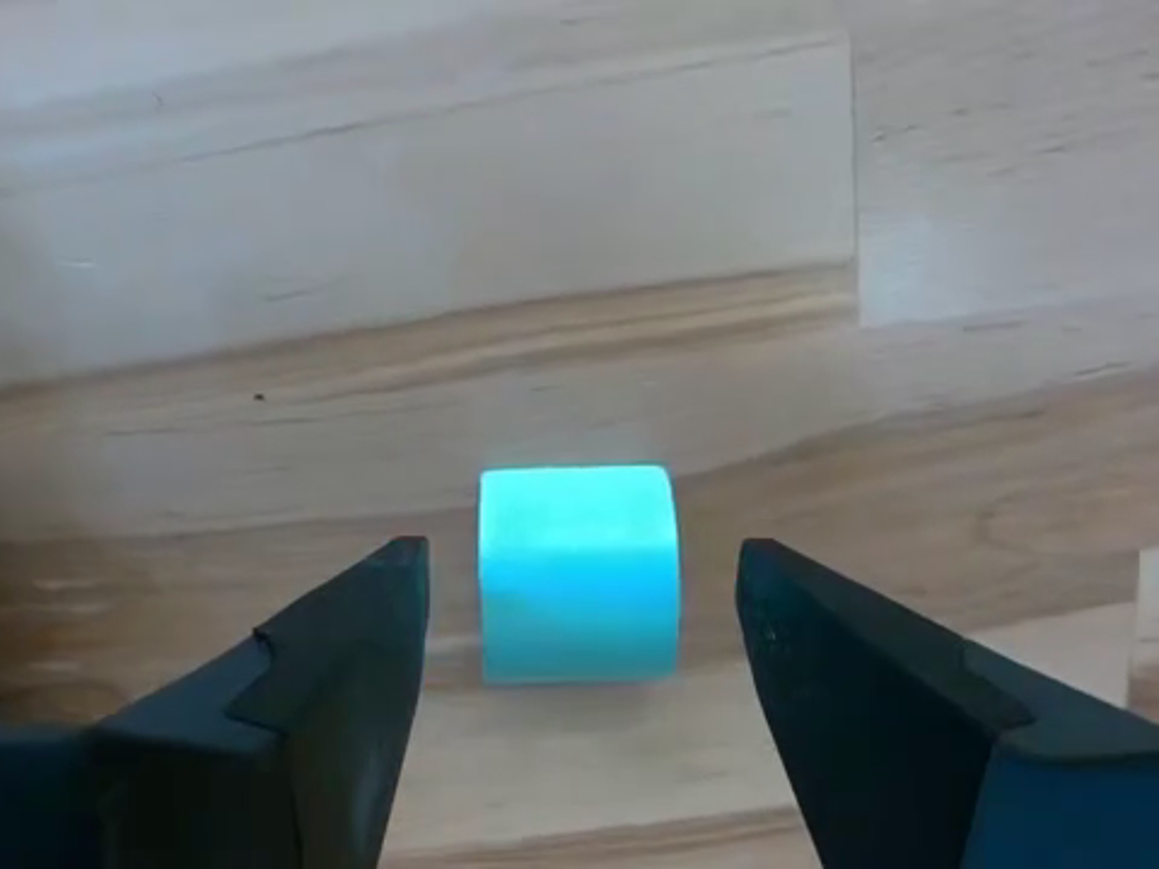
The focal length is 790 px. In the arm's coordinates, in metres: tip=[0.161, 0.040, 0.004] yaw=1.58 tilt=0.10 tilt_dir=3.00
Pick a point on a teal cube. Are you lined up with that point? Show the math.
Teal cube: at (575, 573)
Spot straight below the gripper: (598, 576)
Error right in the picture ≈ -0.003 m
Error up in the picture ≈ 0.000 m
Picture right, in the arm's axes = (cos(yaw), sin(yaw)) = (cos(1.58), sin(1.58)) = (-0.009, 1.000)
Picture up, in the arm's axes = (-sin(yaw), cos(yaw)) = (-1.000, -0.009)
Move = error right × picture right + error up × picture up = -0.003 × (-0.009, 1.000) + 0.000 × (-1.000, -0.009) = (0.000, -0.003) m
New position = tip + move = (0.161, 0.040) + (0.000, -0.003) = (0.161, 0.037) m
Length of the move = √(0.000² + (-0.003)²) = 0.003 m
Lined up (within 0.02 m)? 0.003 < 0.02, so yes
